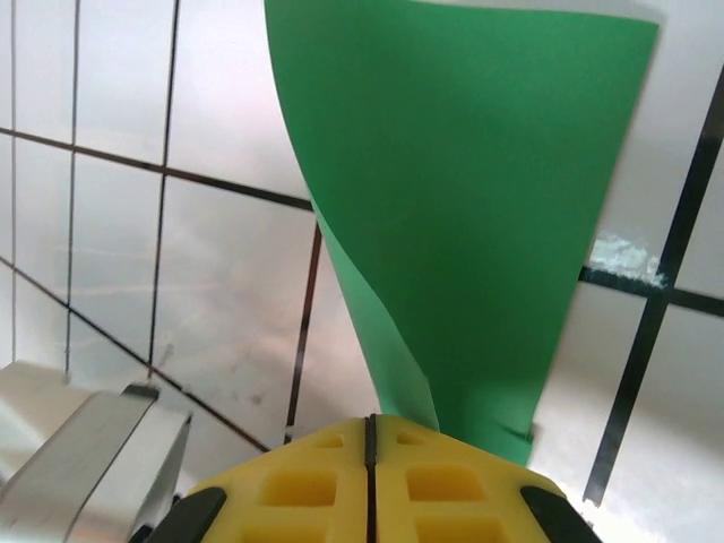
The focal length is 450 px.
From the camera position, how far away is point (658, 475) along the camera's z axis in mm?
100

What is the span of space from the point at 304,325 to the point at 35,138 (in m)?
0.264

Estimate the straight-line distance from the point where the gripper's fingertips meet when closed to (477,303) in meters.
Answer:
0.048

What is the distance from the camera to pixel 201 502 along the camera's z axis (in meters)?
0.061

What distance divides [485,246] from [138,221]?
0.597ft

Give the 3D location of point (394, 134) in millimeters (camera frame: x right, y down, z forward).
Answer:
(9, -41, 128)

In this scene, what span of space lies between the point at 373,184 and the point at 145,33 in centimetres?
15.7

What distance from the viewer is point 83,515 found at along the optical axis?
7.8 cm

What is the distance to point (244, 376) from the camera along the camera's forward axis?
0.184 m

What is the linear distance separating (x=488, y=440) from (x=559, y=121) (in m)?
0.085

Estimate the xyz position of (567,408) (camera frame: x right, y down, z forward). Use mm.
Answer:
(51, 33, 111)

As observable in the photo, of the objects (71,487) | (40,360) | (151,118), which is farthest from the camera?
(40,360)

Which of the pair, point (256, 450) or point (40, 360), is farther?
point (40, 360)

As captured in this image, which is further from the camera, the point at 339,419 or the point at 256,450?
the point at 256,450

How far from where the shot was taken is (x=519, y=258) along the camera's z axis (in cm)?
11.4

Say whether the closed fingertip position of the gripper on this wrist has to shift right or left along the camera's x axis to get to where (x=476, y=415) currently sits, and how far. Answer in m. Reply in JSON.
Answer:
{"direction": "right", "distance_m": 0.030}

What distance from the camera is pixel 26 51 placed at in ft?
0.963

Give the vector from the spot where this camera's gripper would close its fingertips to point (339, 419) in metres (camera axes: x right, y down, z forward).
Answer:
(-0.010, 0.015, 0.062)

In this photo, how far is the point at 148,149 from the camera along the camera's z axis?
215 millimetres

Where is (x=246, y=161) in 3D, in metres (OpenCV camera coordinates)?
(-0.045, -0.045, 0.173)

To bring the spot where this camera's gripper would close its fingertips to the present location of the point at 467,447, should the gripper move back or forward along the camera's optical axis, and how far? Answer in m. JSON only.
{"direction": "back", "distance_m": 0.019}

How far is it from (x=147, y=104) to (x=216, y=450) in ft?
0.543

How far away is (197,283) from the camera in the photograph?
0.199m

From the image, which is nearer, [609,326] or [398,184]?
[609,326]

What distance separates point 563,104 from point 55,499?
132mm

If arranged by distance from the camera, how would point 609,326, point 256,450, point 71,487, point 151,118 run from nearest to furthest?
point 71,487 → point 609,326 → point 256,450 → point 151,118

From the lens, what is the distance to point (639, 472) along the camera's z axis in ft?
0.335
